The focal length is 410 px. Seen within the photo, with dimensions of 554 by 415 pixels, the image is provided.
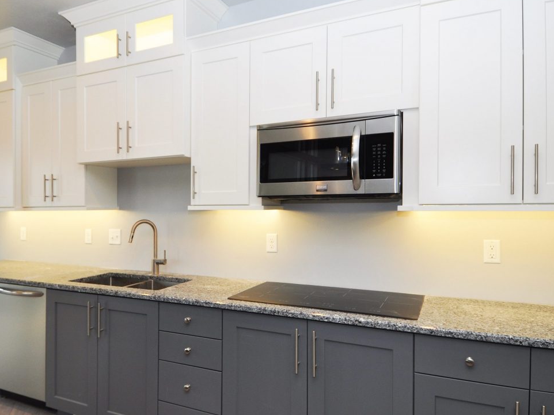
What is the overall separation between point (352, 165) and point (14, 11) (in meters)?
2.57

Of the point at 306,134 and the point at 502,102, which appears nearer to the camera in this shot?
the point at 502,102

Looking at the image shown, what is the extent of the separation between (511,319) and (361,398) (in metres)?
0.70

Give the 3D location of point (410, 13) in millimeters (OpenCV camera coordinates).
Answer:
(625, -915, 1913)

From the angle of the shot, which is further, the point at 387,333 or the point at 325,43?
the point at 325,43

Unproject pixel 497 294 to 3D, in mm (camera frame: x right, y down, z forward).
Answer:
(1089, 431, 2077)

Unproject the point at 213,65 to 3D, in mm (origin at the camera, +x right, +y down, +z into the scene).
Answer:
(-374, -831, 2344)

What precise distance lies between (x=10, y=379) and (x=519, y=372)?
9.79 feet

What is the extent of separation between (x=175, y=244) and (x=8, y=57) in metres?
2.00

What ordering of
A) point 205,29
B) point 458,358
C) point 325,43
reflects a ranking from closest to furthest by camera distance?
1. point 458,358
2. point 325,43
3. point 205,29

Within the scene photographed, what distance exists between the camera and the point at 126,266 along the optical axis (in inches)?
119

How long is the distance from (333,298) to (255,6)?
1.93m

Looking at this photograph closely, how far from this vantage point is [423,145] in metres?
1.86

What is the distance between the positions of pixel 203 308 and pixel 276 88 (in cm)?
123

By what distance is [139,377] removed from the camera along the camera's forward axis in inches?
88.7

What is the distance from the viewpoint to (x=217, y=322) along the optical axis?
204 cm

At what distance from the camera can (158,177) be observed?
2909 millimetres

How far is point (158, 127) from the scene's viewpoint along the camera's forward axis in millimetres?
2468

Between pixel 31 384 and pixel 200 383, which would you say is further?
pixel 31 384

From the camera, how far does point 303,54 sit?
2.12m

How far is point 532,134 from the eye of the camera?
5.60 feet

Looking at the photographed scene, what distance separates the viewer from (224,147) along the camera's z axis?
7.63 feet

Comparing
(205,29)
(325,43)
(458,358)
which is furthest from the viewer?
(205,29)
